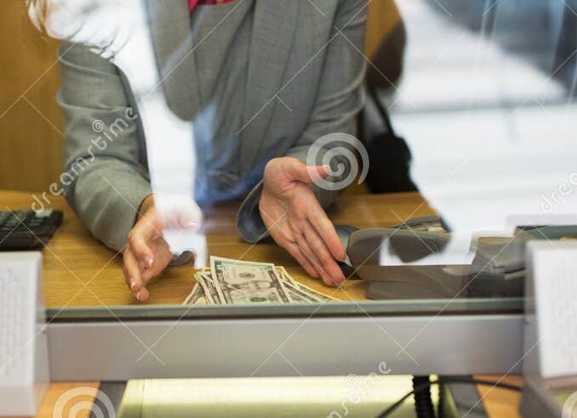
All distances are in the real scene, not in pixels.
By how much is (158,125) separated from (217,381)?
0.33 metres

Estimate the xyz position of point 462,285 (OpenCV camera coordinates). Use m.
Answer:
(0.21, 0.10, 1.32)

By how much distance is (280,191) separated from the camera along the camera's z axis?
135cm

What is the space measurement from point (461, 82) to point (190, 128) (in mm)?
356

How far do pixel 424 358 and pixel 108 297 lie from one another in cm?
39

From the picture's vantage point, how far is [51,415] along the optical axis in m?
1.20

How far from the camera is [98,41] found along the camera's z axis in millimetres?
1286

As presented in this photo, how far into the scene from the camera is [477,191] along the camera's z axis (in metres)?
1.40

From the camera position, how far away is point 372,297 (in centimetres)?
131

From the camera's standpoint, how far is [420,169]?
1.41m

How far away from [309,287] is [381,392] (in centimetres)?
16

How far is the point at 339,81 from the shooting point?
1.36 meters

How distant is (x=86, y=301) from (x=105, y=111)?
0.23m

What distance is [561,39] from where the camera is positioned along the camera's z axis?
4.61ft

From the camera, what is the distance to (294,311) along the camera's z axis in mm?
1280

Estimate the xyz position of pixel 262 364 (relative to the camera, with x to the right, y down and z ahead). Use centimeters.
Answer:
(-3, 19, 128)

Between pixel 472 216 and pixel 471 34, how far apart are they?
0.23 m

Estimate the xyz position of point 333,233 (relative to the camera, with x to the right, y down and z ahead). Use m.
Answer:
(0.06, 0.03, 1.35)
